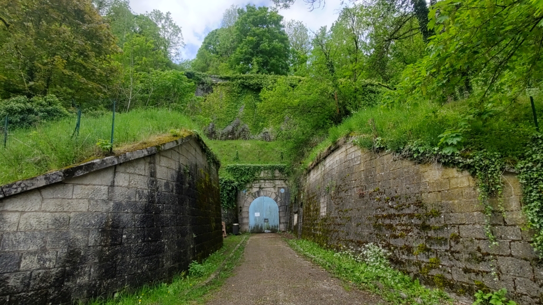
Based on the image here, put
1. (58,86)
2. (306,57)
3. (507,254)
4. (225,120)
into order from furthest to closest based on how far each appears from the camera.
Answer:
(225,120), (306,57), (58,86), (507,254)

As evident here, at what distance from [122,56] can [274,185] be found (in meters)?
11.7

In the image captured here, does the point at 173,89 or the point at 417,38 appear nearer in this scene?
the point at 417,38

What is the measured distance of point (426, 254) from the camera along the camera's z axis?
4305 mm

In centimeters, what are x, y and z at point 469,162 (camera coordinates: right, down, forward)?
(286, 14, 385)

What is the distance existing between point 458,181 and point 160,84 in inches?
485

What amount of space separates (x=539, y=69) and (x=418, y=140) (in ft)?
5.88

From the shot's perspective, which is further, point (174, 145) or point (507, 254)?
point (174, 145)

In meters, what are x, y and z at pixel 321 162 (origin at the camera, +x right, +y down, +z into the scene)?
(1.91, 0.38, 10.10)

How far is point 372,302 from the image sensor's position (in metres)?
3.92

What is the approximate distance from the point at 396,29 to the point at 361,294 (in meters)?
6.70

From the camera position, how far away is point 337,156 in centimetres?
827

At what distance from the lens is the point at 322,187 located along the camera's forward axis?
9773 mm

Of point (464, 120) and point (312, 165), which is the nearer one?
point (464, 120)

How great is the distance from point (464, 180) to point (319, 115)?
8.73m

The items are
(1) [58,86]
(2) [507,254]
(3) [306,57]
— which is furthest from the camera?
(3) [306,57]

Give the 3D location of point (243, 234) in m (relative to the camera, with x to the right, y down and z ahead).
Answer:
(-1.72, 5.07, 16.52)

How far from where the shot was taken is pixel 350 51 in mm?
11750

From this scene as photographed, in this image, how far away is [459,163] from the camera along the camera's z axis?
4.00 m

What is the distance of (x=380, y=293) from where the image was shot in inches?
166

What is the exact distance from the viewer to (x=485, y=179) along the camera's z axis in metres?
3.62

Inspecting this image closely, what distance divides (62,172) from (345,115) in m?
10.5

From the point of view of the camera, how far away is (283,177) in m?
17.8
